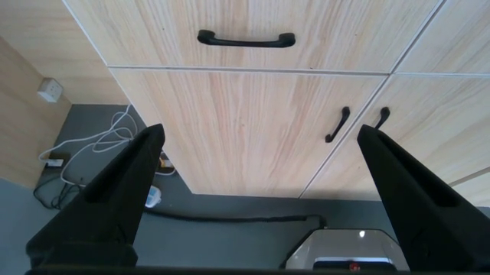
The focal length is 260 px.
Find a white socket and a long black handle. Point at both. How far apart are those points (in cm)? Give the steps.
White socket: at (50, 90), depth ~ 109.6 cm
Long black handle: at (246, 43), depth ~ 33.1 cm
Offset across the image ~ 85.1 cm
Depth offset = 109.6 - 33.1 = 76.5 cm
Total distance = sqrt(offset across the image**2 + depth offset**2) = sqrt(85.1**2 + 76.5**2) = 114.4 cm
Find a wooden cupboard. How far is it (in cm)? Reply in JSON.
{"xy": [245, 130], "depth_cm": 55.8}
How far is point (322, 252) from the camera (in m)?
0.807
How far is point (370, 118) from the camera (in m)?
0.506
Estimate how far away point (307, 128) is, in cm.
54.4
